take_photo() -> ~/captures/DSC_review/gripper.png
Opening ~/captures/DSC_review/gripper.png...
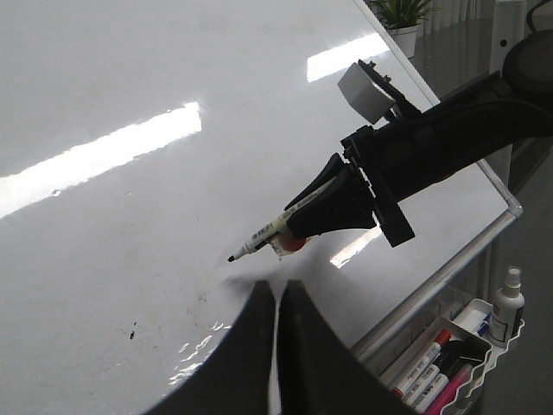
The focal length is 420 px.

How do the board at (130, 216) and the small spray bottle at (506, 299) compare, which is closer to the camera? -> Looks like the board.
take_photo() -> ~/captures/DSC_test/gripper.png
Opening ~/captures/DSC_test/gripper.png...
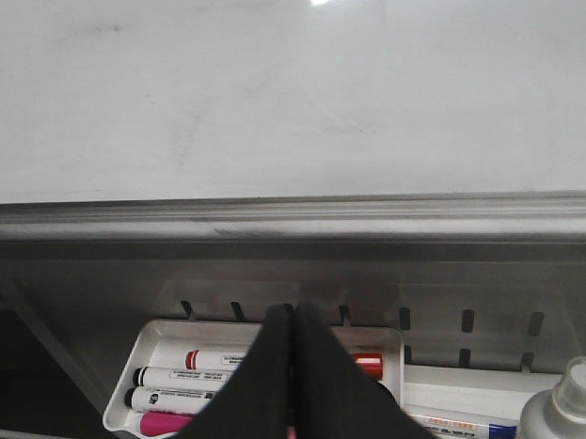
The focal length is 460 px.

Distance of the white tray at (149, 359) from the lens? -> Depth: 35.9 centimeters.
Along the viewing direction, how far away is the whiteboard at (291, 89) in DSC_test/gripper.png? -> Somewhere near 22.0 centimeters.
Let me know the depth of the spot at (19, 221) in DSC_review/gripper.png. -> Depth: 34.8 centimeters.
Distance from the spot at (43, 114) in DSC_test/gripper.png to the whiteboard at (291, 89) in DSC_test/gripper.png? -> ~13.9 centimeters
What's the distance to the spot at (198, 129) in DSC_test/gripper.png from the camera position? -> Depth: 23.1 centimeters.
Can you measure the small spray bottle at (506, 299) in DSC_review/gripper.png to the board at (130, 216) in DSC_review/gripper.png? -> roughly 55.1 centimeters
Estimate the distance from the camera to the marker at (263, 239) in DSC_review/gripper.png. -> Approximately 37.2 centimeters.
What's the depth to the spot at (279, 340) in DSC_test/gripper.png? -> 9.3 centimeters from the camera.
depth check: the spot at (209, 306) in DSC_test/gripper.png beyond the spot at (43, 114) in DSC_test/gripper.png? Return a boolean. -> true
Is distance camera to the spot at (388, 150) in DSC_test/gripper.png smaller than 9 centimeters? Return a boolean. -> false
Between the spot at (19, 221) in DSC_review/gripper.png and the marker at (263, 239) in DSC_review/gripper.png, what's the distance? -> roughly 19.9 centimeters
